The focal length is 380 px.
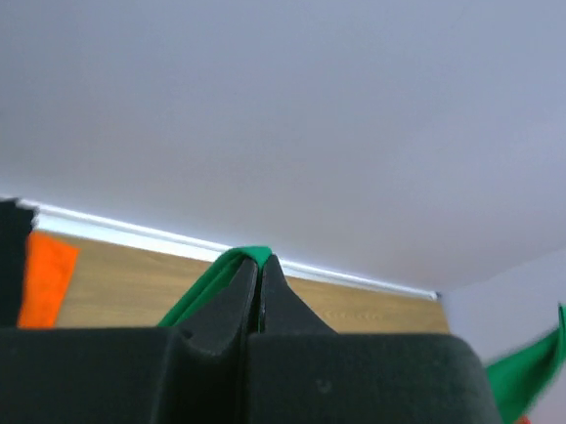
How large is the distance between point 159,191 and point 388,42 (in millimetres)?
307

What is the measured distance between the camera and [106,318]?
443mm

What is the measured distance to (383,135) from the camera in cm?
44.0

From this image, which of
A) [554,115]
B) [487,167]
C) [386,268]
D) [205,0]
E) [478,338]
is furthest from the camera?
[478,338]

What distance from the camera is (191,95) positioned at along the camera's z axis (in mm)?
357

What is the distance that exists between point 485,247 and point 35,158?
0.78 m

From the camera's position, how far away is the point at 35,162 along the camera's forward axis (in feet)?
1.32

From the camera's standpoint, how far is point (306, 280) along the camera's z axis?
2.267 ft

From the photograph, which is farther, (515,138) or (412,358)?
(515,138)

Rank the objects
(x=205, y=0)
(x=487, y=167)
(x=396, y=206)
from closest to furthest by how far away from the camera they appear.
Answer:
(x=205, y=0) → (x=487, y=167) → (x=396, y=206)

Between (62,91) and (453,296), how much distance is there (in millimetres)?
965

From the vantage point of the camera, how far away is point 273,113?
15.39 inches

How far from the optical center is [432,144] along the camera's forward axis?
46.7 centimetres

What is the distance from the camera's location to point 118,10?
0.924 feet

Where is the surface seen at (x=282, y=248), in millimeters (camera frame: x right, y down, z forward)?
(-2, 62, 644)

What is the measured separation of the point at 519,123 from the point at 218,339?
50.2cm

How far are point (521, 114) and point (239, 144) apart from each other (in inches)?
12.96

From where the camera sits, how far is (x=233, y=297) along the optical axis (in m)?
0.10

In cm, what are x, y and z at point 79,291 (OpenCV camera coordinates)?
(-23.7, 9.3, 43.9)

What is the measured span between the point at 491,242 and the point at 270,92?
59.4cm

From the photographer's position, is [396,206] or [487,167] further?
[396,206]

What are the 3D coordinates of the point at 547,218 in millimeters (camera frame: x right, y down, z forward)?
(479, 11, 691)

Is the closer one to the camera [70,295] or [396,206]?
[70,295]
